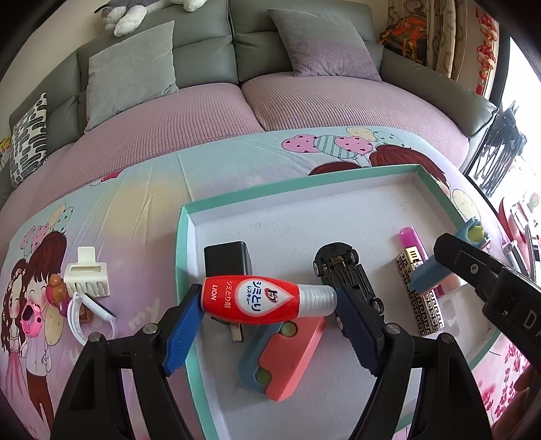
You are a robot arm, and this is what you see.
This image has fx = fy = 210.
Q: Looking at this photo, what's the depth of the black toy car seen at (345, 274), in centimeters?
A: 14.3 centimeters.
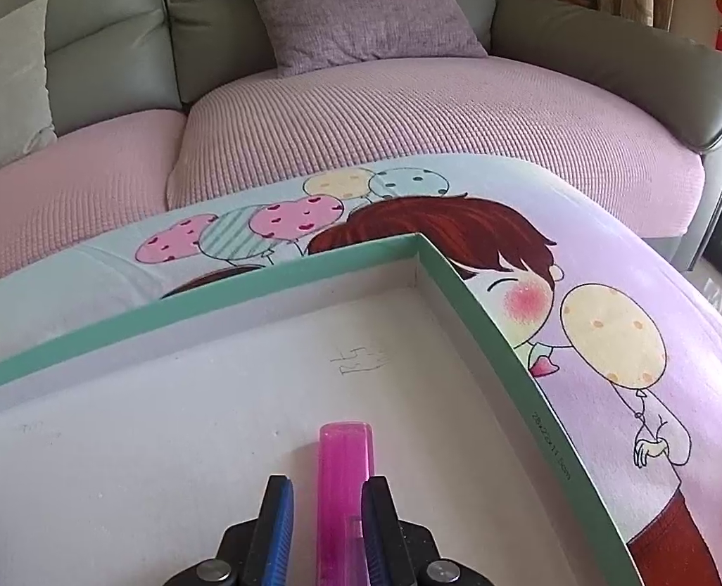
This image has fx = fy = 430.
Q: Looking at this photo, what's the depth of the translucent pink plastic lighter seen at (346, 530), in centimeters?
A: 12.4 centimeters.
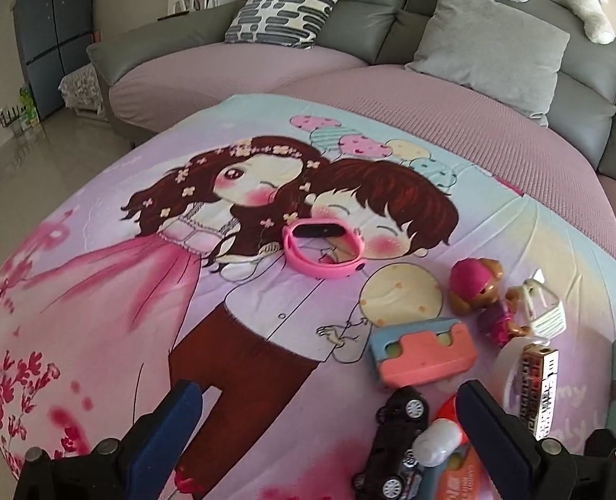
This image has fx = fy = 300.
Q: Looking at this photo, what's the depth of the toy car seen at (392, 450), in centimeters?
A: 12.1 centimeters.
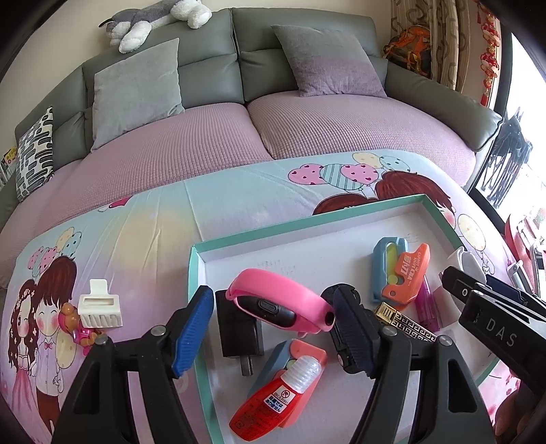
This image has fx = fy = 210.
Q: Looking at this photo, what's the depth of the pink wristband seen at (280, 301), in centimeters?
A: 9.9 centimeters.
